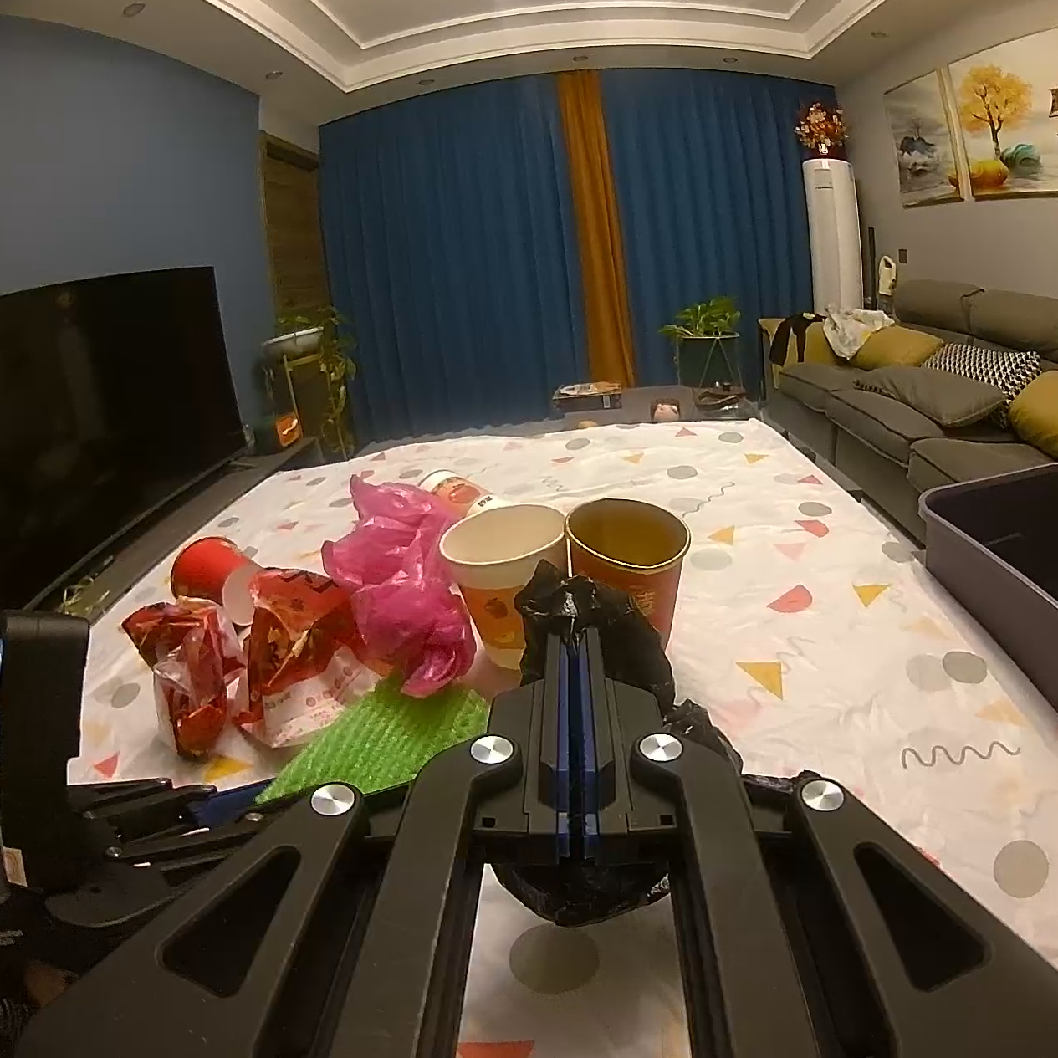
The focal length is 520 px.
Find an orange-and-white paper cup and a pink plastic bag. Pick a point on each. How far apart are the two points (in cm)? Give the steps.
Orange-and-white paper cup: pixel (631, 547), depth ≈ 28.9 cm
Pink plastic bag: pixel (413, 623), depth ≈ 25.1 cm
Difference across the image ≈ 12.0 cm
Depth difference = 28.9 − 25.1 = 3.8 cm
Straight-line distance = √(difference across the image² + depth difference²) = √(12.0² + 3.8²) = 12.6 cm
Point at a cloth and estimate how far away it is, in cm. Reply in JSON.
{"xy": [822, 649], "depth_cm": 27.7}
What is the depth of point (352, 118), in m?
2.526
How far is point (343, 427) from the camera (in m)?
2.462
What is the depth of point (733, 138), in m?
2.614
